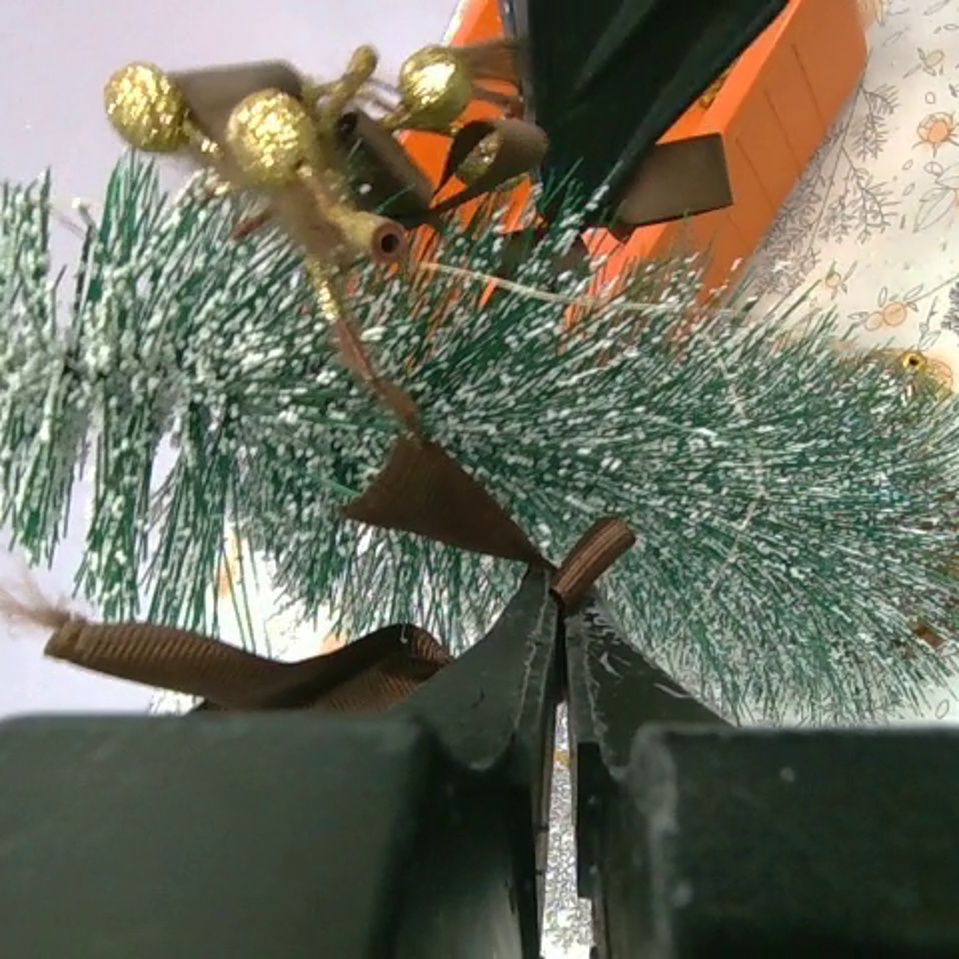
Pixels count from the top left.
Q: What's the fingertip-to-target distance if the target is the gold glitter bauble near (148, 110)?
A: 10.8 centimeters.
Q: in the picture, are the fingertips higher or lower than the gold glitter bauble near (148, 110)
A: Lower.
